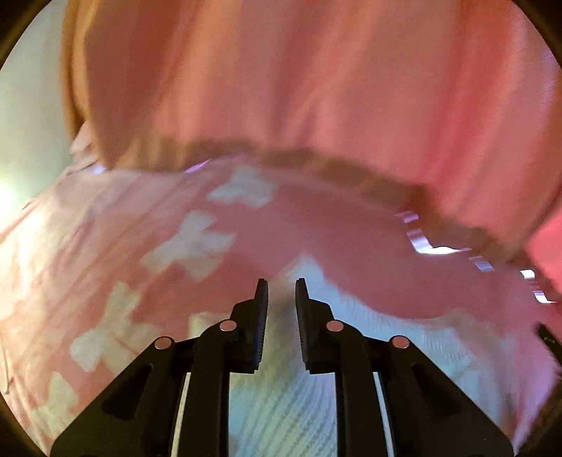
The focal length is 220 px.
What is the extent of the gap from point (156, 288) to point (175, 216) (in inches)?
4.32

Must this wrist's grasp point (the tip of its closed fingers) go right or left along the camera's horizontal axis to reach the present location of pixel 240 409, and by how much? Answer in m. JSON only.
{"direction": "left", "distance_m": 0.038}

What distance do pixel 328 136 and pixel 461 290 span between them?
0.367m

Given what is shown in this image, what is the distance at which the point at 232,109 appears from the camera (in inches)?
11.22

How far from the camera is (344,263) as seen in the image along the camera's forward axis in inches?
11.42

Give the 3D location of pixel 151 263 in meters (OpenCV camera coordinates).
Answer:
(-0.150, 0.039, 0.214)

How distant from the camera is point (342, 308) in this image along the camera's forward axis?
0.234 meters

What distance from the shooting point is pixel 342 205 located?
36.8cm

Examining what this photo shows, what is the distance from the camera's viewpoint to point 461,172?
9.55 inches

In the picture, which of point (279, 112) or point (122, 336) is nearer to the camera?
point (122, 336)

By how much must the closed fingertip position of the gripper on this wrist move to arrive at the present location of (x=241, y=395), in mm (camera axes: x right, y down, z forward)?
(-38, 119, 23)

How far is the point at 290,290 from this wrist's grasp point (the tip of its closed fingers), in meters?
0.114

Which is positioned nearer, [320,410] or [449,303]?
[320,410]

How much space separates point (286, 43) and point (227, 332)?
32.3cm

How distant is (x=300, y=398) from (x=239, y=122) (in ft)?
1.195

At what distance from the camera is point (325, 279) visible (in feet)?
0.856

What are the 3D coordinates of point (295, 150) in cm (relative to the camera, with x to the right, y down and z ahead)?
(2.0, -12.2, 32.5)

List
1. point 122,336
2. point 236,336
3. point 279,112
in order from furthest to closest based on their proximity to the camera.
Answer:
point 279,112 > point 122,336 > point 236,336

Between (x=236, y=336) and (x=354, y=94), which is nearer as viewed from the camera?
(x=236, y=336)

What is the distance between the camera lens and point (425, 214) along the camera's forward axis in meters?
0.334

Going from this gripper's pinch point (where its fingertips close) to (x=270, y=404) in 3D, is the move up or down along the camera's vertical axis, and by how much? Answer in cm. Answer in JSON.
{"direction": "down", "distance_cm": 12.7}

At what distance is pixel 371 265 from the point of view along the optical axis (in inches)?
11.77

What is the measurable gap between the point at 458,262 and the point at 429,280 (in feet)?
0.422

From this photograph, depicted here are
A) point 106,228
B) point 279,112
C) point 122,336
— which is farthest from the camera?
point 279,112

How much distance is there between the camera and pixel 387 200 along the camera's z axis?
371 mm

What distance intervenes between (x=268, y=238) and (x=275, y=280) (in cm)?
6.1

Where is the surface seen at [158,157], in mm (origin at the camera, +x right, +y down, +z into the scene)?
(-211, -121, 310)
